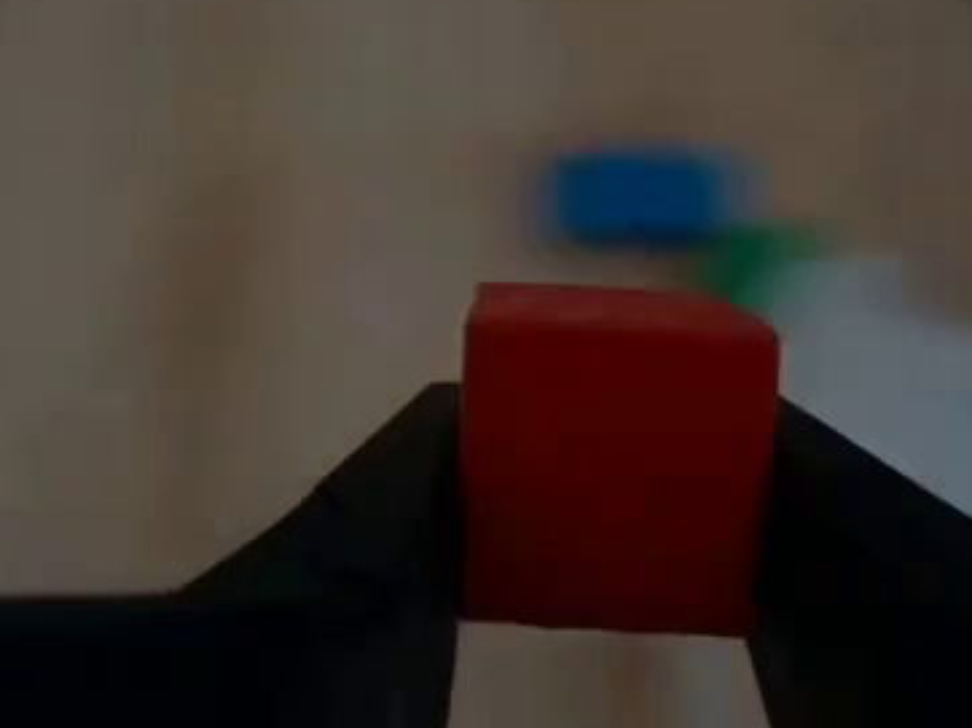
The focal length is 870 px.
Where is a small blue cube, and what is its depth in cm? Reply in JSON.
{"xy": [651, 194], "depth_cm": 29.1}
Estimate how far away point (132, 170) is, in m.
0.279
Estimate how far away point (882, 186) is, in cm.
32.6
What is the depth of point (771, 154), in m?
0.323
